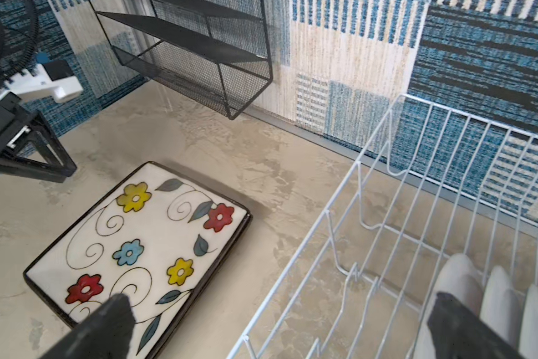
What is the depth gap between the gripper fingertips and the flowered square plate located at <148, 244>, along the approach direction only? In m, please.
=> 0.252 m
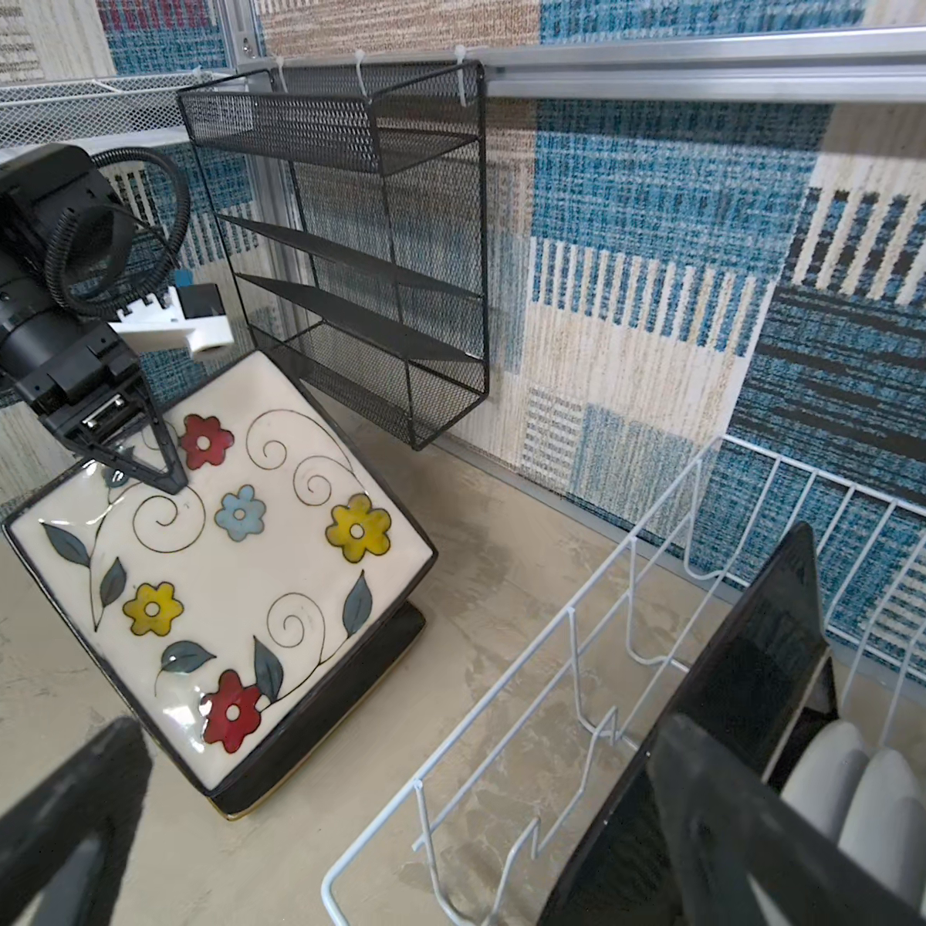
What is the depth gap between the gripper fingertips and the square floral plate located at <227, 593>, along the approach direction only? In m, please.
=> 0.226 m
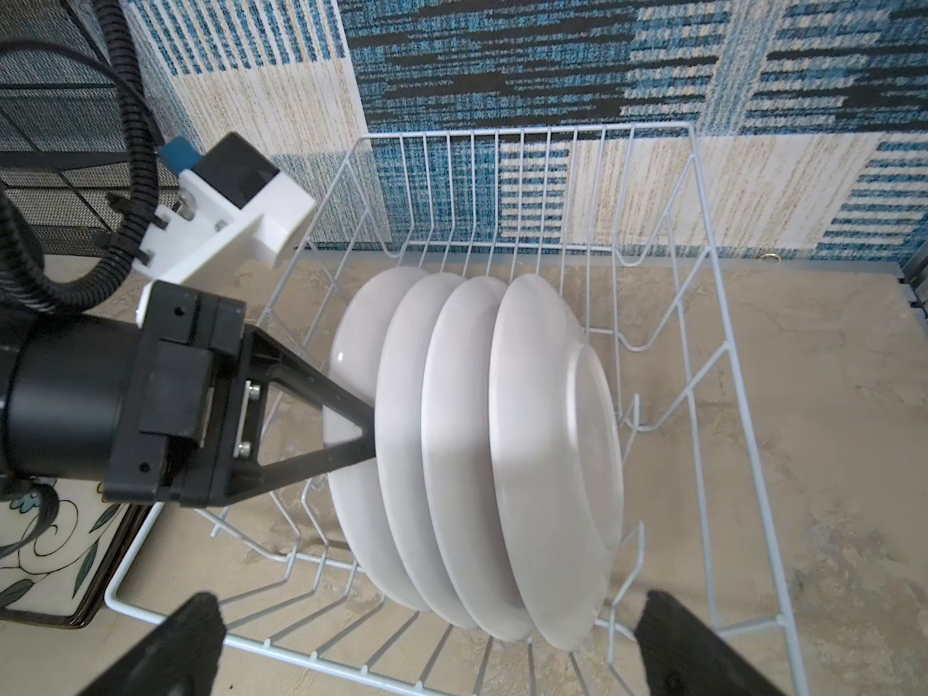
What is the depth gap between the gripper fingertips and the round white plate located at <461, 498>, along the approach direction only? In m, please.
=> 0.086 m
